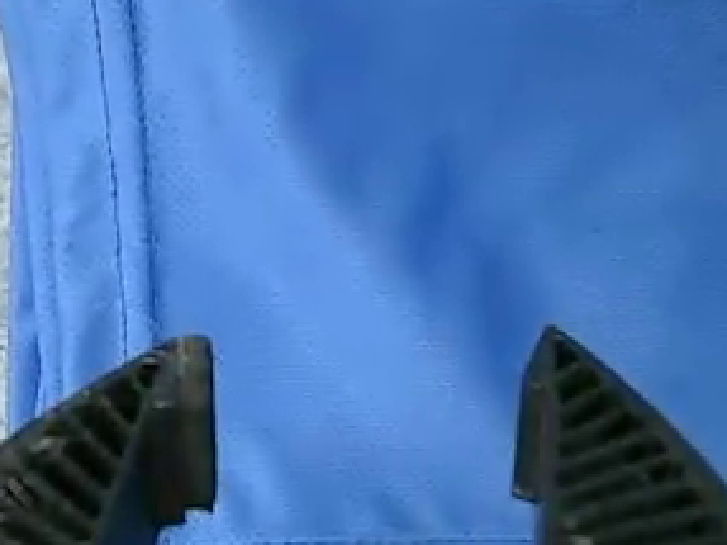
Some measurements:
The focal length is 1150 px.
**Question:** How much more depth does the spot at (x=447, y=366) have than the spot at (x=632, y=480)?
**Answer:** It's 116 millimetres deeper.

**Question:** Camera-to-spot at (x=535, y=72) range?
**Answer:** Approximately 212 millimetres.

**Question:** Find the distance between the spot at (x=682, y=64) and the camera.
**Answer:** Roughly 216 millimetres.

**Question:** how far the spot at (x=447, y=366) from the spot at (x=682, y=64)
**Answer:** Close to 71 millimetres.

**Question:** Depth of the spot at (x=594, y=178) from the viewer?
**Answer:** Roughly 219 millimetres.

